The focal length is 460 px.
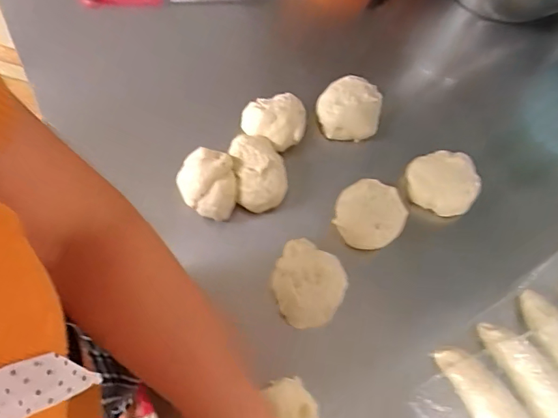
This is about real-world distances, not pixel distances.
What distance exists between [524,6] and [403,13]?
6.60 inches

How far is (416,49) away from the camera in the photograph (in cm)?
75.1

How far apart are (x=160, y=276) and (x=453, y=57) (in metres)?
0.654

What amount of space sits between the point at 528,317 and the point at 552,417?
0.093 m

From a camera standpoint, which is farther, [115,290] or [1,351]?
[115,290]

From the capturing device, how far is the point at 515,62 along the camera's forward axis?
743 mm

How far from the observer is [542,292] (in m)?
0.485

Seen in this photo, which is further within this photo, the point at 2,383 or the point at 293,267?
the point at 293,267

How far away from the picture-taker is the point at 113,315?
30.7cm

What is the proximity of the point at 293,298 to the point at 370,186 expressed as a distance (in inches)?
6.05

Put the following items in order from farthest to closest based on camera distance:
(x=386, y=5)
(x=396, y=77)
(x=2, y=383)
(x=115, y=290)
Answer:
1. (x=396, y=77)
2. (x=386, y=5)
3. (x=115, y=290)
4. (x=2, y=383)

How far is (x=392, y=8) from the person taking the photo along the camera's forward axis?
699mm

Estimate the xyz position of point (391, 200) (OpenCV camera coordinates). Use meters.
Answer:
(0.125, -0.009, 0.512)

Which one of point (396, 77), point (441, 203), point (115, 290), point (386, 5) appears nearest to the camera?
point (115, 290)

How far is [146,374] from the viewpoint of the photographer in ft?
1.057

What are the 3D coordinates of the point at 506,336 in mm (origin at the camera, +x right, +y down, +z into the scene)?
(224, 126, 457)

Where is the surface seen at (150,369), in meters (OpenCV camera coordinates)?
(-0.089, 0.111, 0.320)

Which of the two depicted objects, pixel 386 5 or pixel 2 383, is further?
pixel 386 5

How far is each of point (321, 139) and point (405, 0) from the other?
11.77 inches

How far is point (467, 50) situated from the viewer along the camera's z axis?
29.72 inches

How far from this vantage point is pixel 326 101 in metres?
0.565

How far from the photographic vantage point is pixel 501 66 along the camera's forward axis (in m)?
0.756

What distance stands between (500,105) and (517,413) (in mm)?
534
